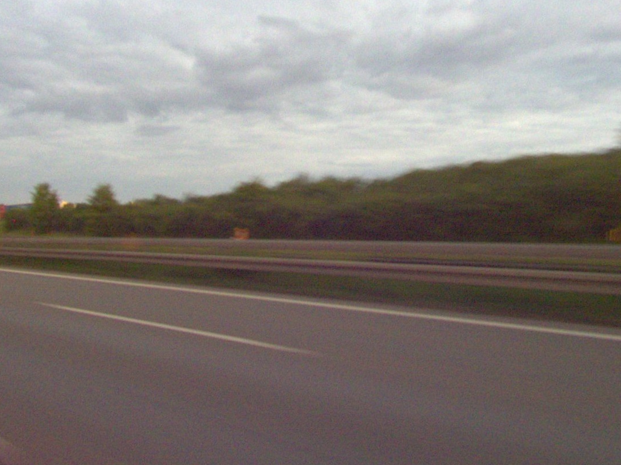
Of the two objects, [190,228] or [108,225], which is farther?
[108,225]

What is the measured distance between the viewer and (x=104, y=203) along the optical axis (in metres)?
70.7

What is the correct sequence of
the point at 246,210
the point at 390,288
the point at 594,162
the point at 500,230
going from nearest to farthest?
1. the point at 390,288
2. the point at 594,162
3. the point at 500,230
4. the point at 246,210

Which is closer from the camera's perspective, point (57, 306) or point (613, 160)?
point (57, 306)

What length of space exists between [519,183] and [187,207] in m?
38.0

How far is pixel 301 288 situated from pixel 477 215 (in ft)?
99.2

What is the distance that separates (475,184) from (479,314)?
34.7 metres

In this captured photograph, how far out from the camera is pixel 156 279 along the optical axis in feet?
55.1

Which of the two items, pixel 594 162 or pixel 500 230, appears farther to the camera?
pixel 500 230

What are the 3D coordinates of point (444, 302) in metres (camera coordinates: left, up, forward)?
(-2.55, -1.29, 10.91)

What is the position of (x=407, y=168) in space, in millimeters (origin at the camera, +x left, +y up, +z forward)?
(-9324, 5963, 55021)

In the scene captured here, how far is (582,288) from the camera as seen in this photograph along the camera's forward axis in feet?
30.1

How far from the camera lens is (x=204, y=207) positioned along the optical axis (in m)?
63.0

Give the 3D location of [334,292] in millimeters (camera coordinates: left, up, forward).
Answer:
(-508, -1279, 12490)

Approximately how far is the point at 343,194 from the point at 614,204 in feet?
81.0

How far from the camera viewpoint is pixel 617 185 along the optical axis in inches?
1367

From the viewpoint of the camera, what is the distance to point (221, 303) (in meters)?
11.6

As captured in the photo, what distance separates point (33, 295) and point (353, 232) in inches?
1575

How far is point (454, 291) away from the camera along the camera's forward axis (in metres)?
11.2

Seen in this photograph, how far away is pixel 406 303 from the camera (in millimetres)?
11158

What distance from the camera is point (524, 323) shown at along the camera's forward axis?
360 inches

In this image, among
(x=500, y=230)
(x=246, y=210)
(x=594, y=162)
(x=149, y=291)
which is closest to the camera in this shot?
(x=149, y=291)

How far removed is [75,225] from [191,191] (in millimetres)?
19760
